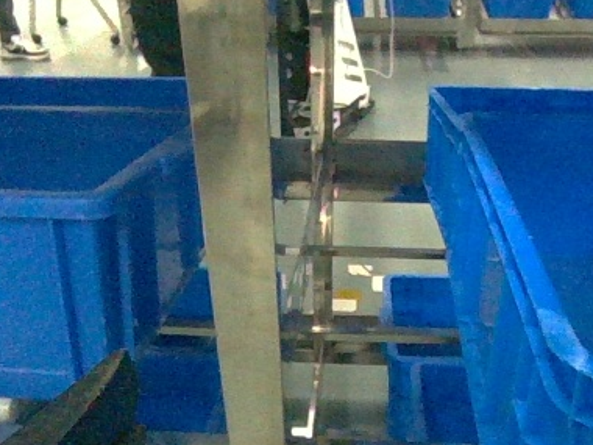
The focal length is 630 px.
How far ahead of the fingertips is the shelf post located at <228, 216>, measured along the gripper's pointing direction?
approximately 0.21 m

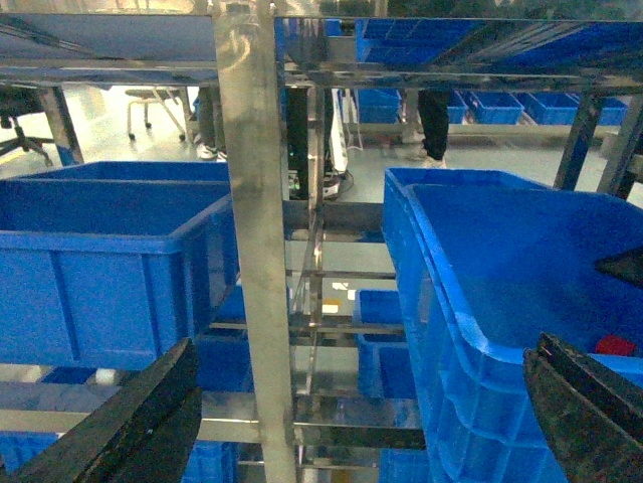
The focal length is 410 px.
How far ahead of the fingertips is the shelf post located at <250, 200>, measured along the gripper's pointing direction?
approximately 0.21 m

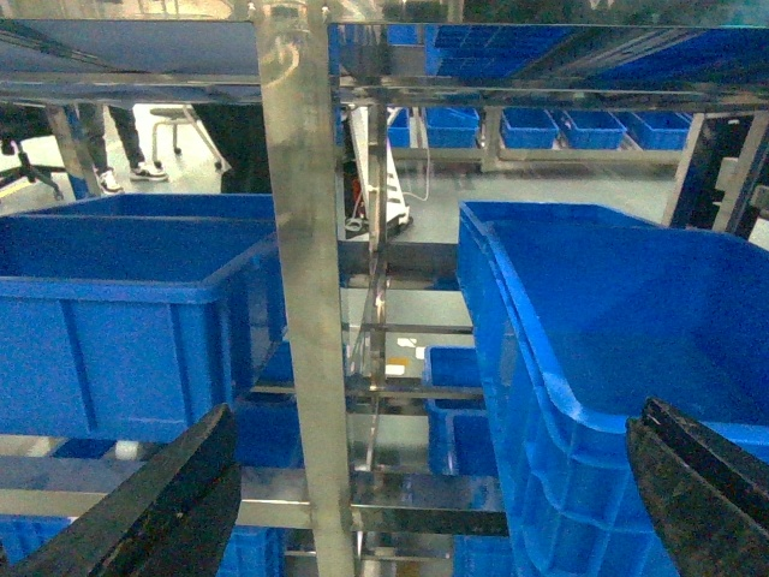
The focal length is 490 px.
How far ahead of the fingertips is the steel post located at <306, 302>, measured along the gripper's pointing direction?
approximately 0.21 m

